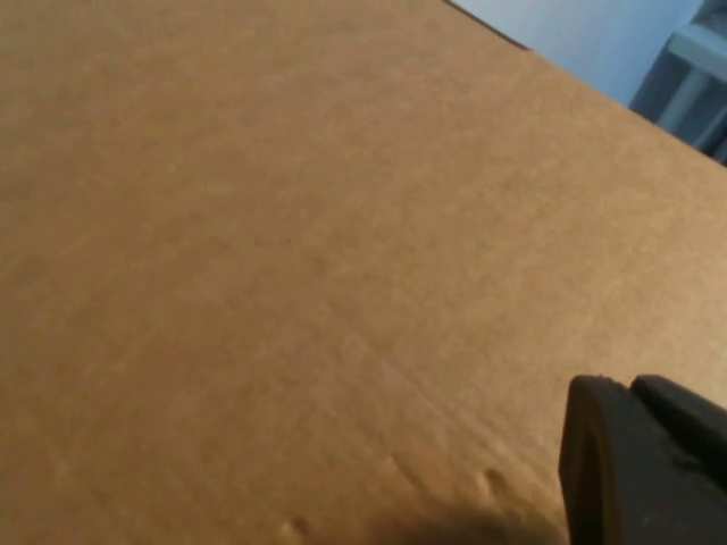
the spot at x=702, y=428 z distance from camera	93mm
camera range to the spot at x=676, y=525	68mm
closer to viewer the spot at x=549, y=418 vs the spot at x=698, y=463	The spot at x=698, y=463
